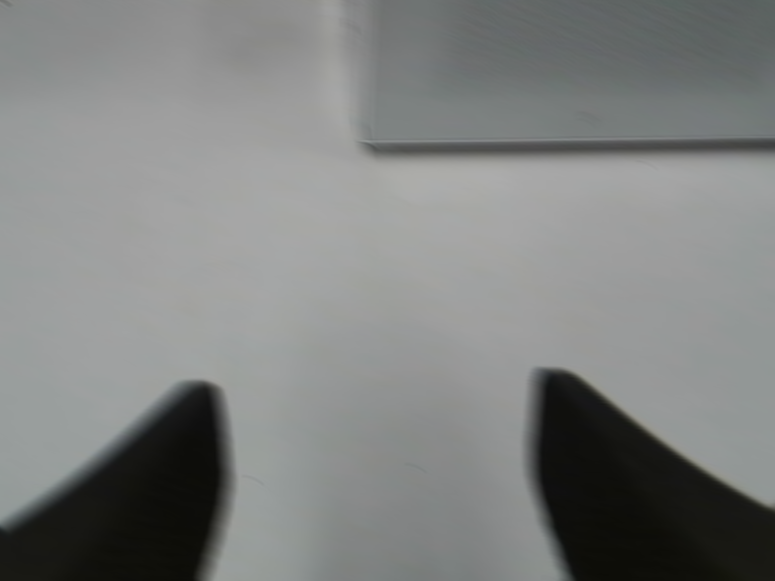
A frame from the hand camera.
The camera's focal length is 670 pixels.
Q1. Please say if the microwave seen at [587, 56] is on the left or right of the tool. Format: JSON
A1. {"estimate": "right"}

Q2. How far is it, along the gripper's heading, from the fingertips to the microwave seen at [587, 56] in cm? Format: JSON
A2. {"estimate_cm": 36.7}

